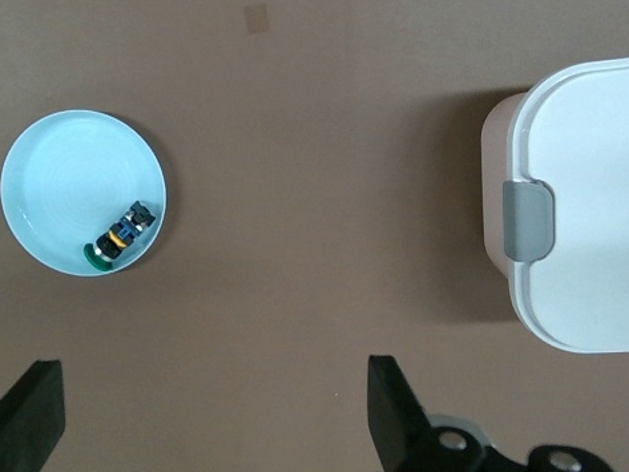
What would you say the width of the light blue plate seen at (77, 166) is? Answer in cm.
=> 18
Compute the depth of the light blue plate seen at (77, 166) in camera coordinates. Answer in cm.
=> 57
